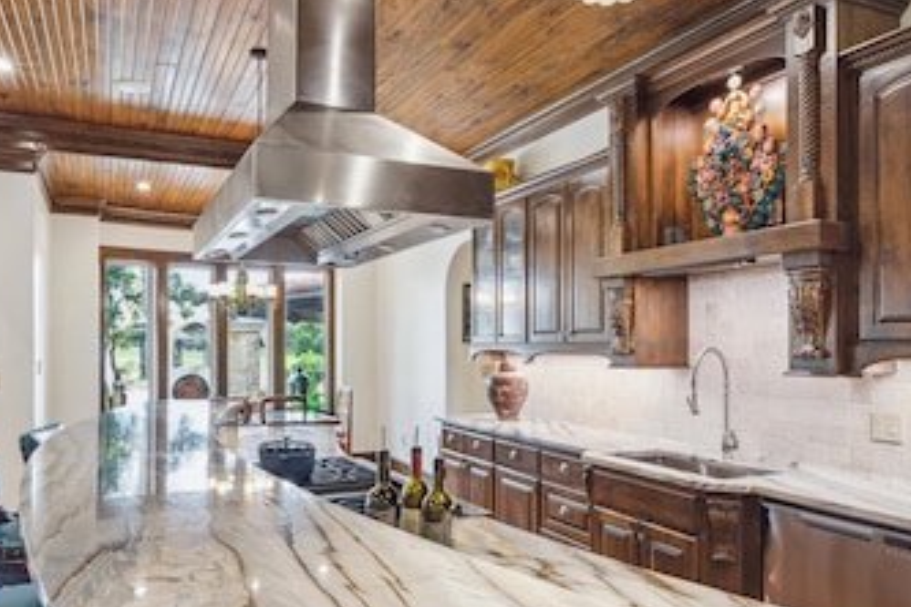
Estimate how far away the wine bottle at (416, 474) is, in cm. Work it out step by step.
Opposite edges: (420, 444), (409, 509)
Actual span ≈ 18.4 cm
Span in the image = √((420 − 409)² + (509 − 444)²) = 66 px
Focal length ≈ 720 px
Distance = focal length × actual span / span in the image = 720 × 18.4 / 66 = 200.7 cm
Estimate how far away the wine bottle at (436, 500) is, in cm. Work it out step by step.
Opposite edges: (441, 457), (427, 537)
Actual span ≈ 21.6 cm
Span in the image = √((441 − 427)² + (537 − 457)²) = 81 px
Distance = focal length × actual span / span in the image = 720 × 21.6 / 81 = 192.0 cm
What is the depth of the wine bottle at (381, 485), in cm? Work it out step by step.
Opposite edges: (386, 448), (378, 520)
Actual span ≈ 21.4 cm
Span in the image = √((386 − 378)² + (520 − 448)²) = 72 px
Distance = focal length × actual span / span in the image = 720 × 21.4 / 72 = 214.0 cm
